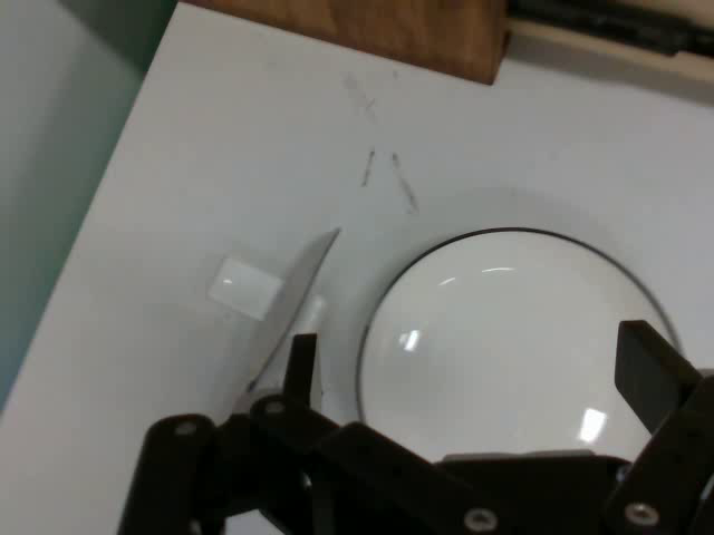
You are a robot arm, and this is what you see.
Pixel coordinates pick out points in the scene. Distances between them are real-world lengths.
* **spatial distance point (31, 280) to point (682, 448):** 60.2 centimeters.
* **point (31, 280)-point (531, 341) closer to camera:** Point (531, 341).
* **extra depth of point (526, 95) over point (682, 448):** 33.9 centimeters.
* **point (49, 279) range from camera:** 62.6 centimeters.
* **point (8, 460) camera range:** 45.9 centimeters.
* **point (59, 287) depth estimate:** 47.6 centimeters.
